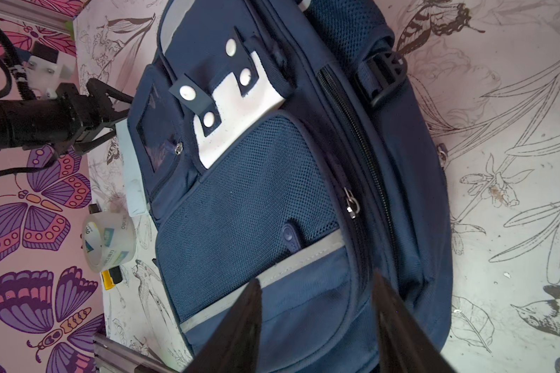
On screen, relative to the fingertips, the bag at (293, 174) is higher.
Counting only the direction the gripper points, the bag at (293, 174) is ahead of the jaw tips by 3.2 in.
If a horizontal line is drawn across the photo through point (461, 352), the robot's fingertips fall above it.
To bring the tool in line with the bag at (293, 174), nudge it left.
